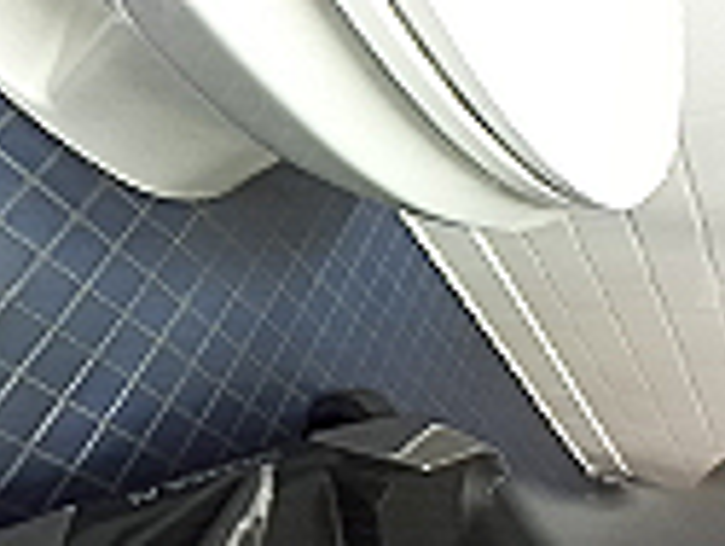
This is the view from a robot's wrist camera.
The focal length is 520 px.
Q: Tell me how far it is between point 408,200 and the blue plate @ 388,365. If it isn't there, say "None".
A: None
Q: The toilet bowl @ 327,95 is less than 10 centimeters from camera, true? If it isn't there, say "None".
A: No
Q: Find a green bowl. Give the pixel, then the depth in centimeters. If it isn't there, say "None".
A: None
Q: Estimate how far from the lens point 408,182 is.
A: Somewhere near 28.8 centimeters.
Q: Please determine how far apart point 530,148 and point 84,339 are.
A: Best guess: 48.0 centimeters.
